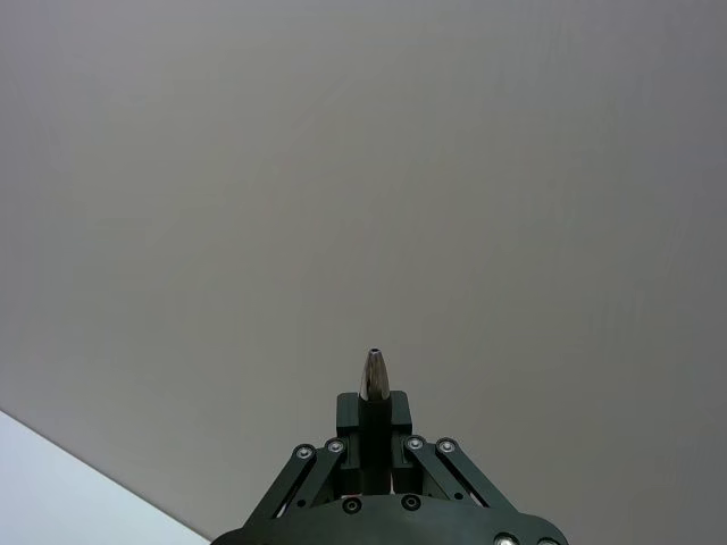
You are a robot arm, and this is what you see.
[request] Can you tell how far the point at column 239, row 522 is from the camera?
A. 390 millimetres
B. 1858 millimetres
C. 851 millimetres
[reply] A
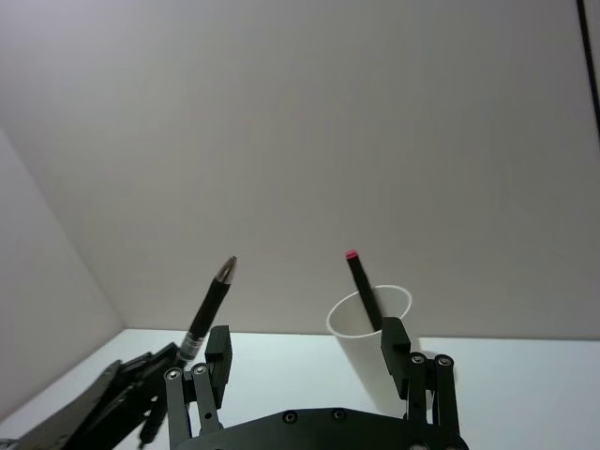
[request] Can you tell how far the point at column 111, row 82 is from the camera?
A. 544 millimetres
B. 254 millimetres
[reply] A
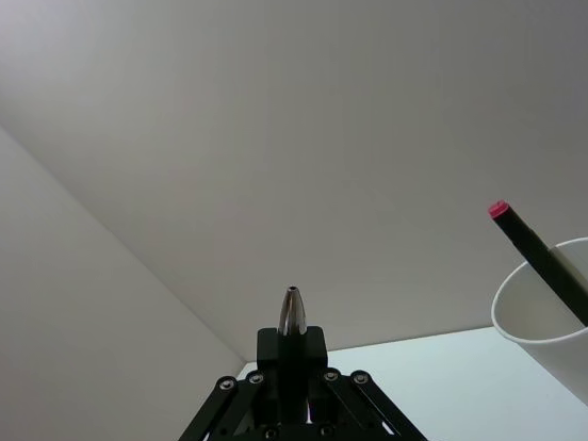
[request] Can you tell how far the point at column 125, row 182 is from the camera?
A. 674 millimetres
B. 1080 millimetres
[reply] A
